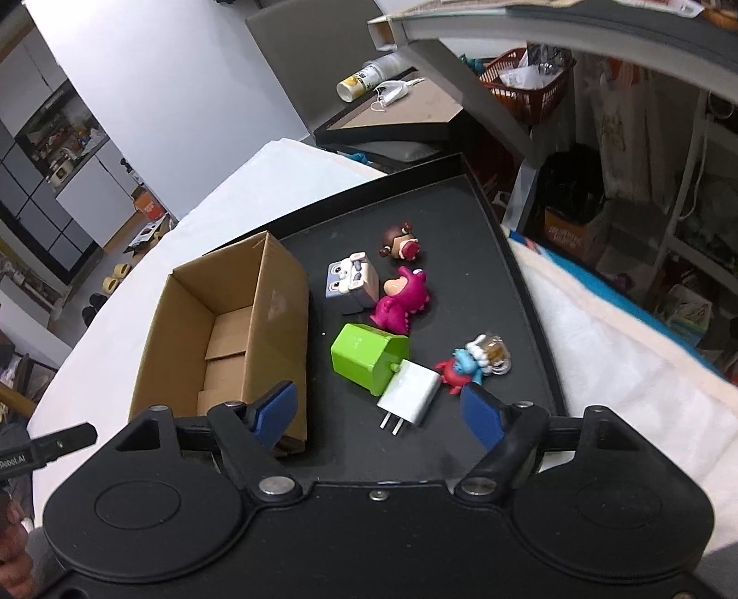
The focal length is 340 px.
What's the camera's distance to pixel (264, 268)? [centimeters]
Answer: Approx. 31 cm.
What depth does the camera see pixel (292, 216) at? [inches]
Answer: Approx. 18 in.
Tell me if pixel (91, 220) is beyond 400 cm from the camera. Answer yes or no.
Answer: No.
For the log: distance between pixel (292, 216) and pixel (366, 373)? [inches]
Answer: Approx. 11 in.
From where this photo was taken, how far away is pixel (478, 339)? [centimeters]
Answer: Approx. 29 cm.
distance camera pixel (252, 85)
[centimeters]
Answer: Approx. 140 cm.
